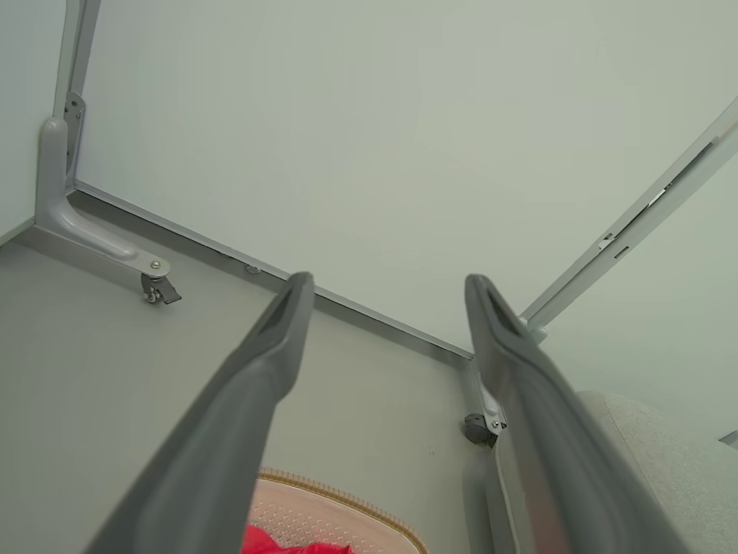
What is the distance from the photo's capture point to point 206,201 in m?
0.70

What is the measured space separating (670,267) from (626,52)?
0.48m

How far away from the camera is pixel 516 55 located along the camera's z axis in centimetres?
56.1

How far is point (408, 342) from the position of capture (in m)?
0.97

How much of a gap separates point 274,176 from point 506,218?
44.7 centimetres

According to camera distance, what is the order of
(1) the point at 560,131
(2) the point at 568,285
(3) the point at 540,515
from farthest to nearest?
(2) the point at 568,285, (1) the point at 560,131, (3) the point at 540,515

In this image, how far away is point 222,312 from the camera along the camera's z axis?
74.1cm

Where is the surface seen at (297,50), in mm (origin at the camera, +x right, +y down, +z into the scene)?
(-107, -343, 558)

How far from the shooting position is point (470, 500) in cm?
71.7

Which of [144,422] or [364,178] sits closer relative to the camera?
[144,422]

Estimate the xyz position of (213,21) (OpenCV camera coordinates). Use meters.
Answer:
(-0.227, -0.374, 0.533)

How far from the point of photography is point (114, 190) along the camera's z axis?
0.69 m

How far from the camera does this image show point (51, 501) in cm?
42.7

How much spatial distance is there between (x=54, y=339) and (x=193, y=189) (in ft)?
1.05

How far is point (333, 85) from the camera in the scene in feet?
1.92

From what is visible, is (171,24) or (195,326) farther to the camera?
(195,326)

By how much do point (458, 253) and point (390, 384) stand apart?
320mm
